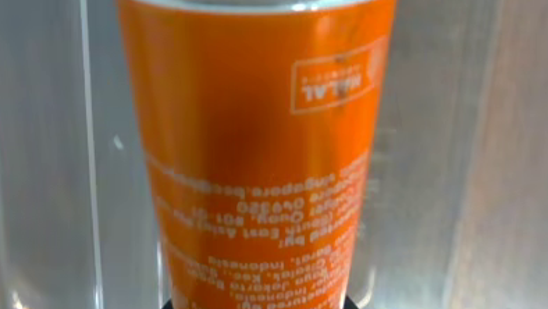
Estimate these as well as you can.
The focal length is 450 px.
Question: Report the depth value at the spot at (32,93).
Answer: 15.7 cm

Question: What's the range from the camera to the spot at (22,194)?
Answer: 16.7 cm

Question: Is the spot at (6,45) out past 10 cm from the camera? (yes/no)
Answer: yes

Question: How far into the scene is the spot at (398,113), counting from the camera?
Answer: 16.2 cm

